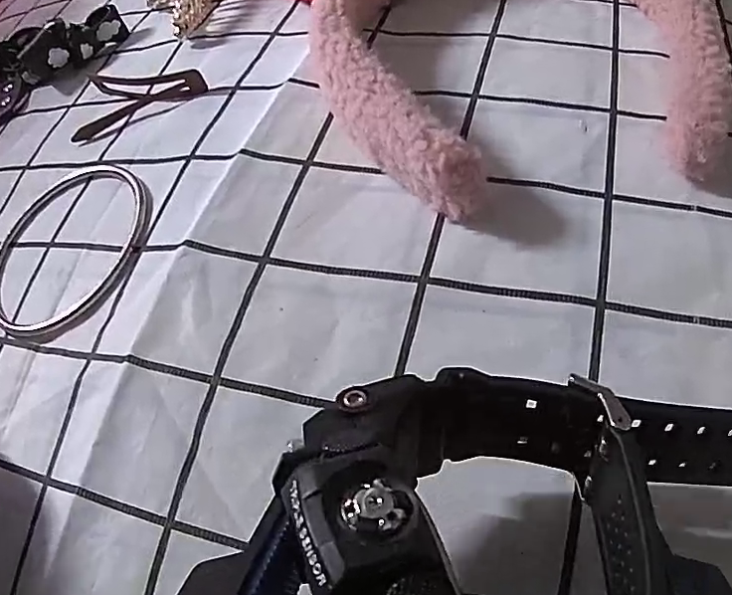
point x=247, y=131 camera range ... 212 mm.
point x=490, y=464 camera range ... 133 mm.
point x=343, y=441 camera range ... 97 mm.
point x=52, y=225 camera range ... 213 mm.
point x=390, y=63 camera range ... 222 mm.
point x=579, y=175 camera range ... 175 mm.
